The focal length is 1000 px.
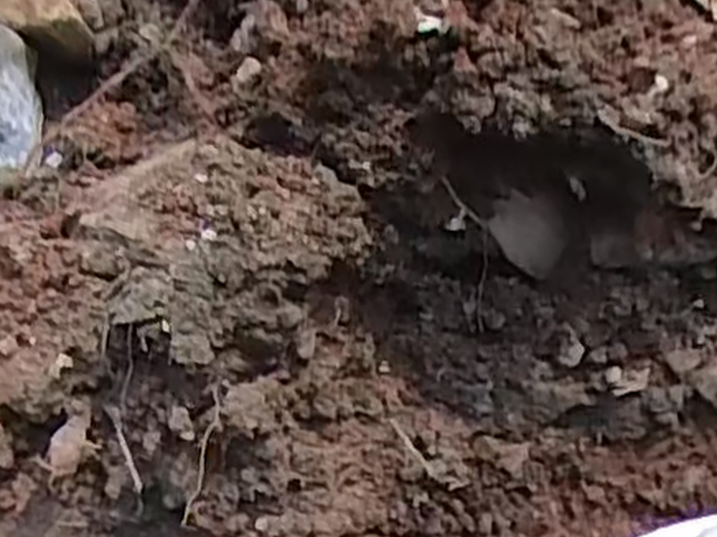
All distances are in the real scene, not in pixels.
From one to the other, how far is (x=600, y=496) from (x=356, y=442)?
21.1cm

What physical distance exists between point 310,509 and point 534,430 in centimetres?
18.4

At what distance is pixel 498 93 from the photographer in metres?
0.623

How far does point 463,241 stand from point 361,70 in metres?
0.157

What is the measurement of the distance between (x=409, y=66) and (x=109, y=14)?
303 millimetres

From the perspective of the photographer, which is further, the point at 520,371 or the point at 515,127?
the point at 520,371

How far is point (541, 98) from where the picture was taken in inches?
24.77

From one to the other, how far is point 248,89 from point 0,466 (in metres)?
0.318

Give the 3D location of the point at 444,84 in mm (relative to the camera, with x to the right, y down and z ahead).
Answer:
(53, -114, 625)

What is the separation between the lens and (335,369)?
0.714m

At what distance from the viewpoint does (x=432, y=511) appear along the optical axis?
2.532ft

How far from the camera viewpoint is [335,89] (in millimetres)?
653

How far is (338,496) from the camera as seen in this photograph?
0.742 metres

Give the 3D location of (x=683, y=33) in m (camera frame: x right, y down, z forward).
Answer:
(0.214, -0.155, 0.677)

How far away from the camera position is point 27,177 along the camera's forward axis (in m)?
0.753

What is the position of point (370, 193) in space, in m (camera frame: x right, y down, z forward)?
(0.007, -0.049, 0.658)

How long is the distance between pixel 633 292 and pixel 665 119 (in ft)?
0.505

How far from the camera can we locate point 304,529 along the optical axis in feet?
2.434

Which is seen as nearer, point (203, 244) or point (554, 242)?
point (203, 244)

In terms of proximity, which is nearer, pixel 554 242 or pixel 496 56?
pixel 496 56

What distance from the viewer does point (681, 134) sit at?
0.638 metres
